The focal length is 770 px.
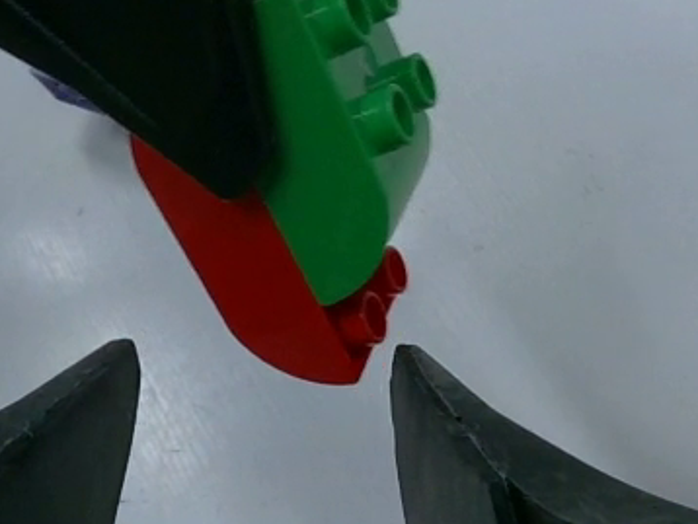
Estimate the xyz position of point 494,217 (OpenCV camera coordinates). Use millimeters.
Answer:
(69, -21, 372)

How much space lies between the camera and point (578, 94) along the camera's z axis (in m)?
0.383

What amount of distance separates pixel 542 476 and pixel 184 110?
0.209 feet

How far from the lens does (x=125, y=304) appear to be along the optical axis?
37.7cm

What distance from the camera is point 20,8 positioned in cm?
9.6

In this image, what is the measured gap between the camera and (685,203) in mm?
366

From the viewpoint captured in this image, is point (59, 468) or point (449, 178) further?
point (449, 178)

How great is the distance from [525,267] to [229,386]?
0.150m

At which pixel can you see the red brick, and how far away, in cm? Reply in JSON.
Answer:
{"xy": [273, 291], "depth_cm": 12.5}

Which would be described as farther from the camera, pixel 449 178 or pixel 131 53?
pixel 449 178

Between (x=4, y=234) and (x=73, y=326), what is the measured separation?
65mm

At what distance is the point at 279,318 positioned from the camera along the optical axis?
0.128 metres

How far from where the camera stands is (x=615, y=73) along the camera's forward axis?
1.259 ft

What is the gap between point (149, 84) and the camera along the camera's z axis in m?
0.100

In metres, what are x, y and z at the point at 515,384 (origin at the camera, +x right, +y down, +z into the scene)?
(0.075, 0.056, 0.353)

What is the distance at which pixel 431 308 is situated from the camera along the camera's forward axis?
36.4 centimetres

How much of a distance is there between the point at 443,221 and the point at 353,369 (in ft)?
0.820

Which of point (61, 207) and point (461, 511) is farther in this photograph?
point (61, 207)
